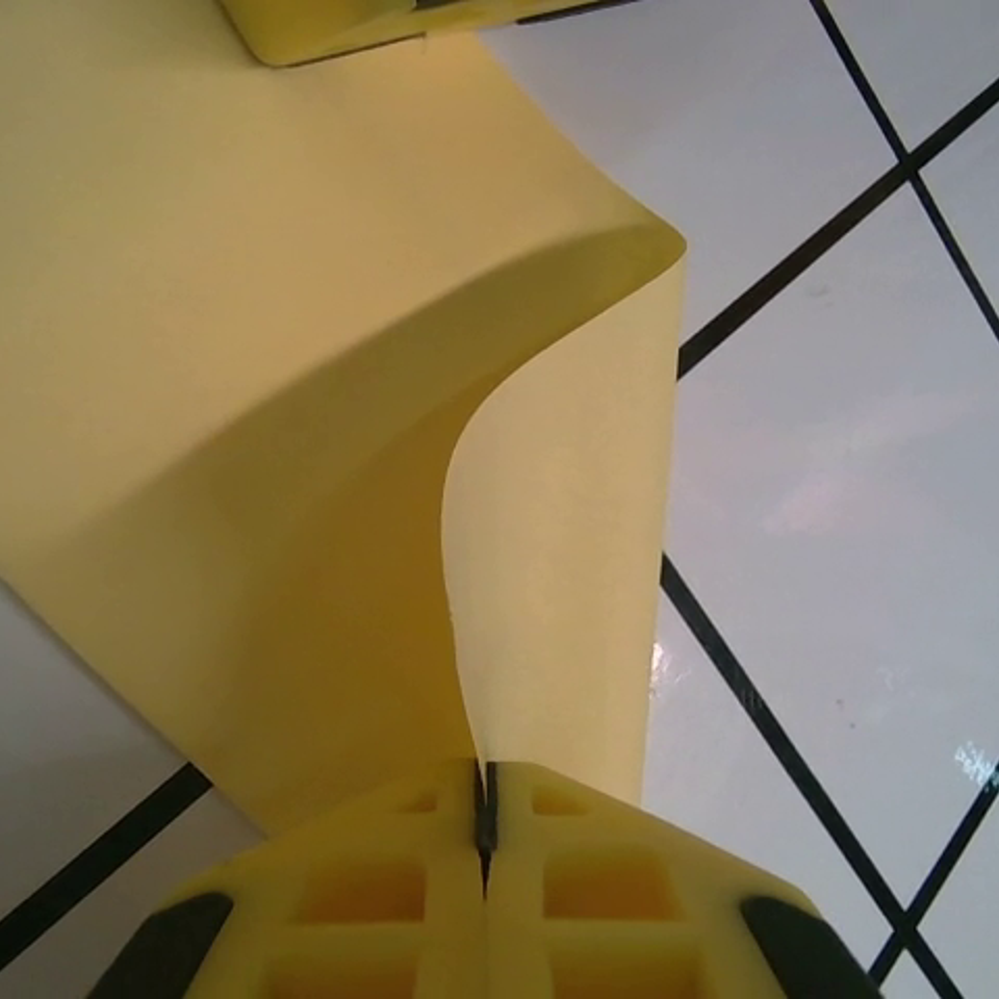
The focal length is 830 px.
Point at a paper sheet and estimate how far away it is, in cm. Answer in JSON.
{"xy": [175, 311], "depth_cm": 9.8}
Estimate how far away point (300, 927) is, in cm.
6.1
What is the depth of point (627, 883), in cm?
7.2
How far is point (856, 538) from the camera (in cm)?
14.4
